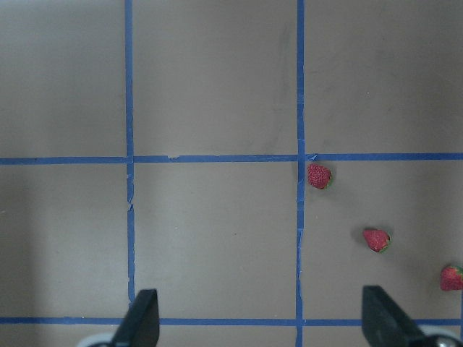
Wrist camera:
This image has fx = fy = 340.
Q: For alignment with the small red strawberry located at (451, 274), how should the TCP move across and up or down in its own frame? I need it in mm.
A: 288 mm to the right and 112 mm down.
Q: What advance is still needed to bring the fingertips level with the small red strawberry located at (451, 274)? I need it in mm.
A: Approximately 296 mm.
